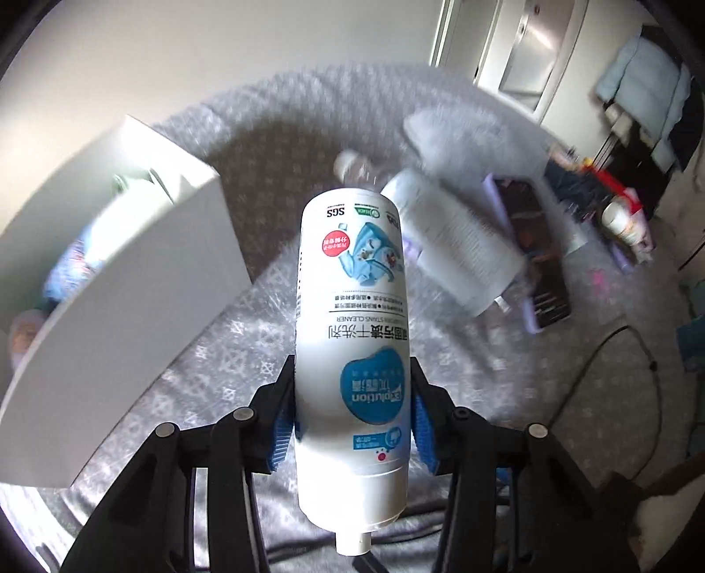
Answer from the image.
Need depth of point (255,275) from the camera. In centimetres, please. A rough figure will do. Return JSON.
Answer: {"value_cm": 22}
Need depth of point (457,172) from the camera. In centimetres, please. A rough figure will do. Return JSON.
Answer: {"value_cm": 31}
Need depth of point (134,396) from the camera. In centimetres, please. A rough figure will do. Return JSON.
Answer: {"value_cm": 15}
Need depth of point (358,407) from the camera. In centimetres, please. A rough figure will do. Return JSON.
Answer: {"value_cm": 9}
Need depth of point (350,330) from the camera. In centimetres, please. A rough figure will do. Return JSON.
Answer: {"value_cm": 10}
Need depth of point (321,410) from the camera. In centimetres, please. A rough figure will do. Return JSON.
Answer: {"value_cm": 9}
